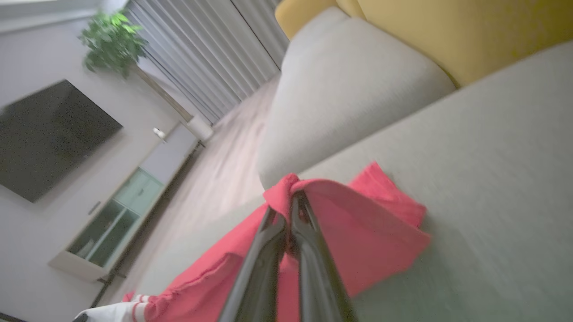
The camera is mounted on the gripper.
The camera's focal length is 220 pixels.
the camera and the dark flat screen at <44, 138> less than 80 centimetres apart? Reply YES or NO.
NO.
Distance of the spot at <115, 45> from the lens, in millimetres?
2627 millimetres.
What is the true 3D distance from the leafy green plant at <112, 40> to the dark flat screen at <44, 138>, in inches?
58.2 inches.
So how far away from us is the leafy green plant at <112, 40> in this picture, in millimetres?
2567 millimetres.
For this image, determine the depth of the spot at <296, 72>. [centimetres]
108.1 centimetres.
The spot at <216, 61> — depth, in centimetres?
350.1 centimetres.
